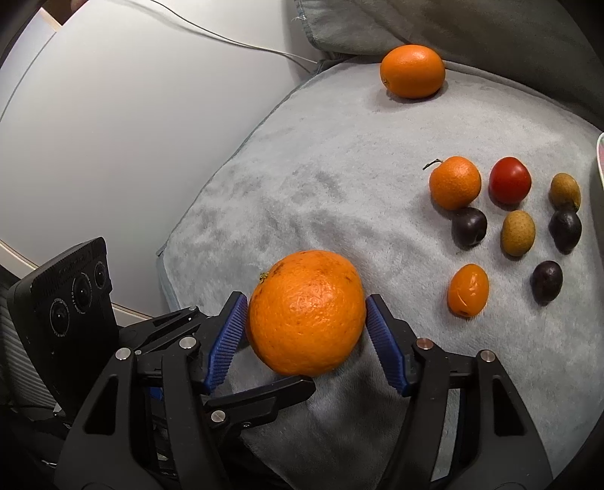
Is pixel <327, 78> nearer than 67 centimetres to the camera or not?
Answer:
Yep
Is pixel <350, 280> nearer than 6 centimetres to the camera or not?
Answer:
Nope
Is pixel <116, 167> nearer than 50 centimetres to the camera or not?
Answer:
Yep
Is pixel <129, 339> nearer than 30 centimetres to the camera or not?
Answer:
Yep
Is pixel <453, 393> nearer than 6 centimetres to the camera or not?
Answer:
Nope
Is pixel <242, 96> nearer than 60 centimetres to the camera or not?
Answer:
Yep
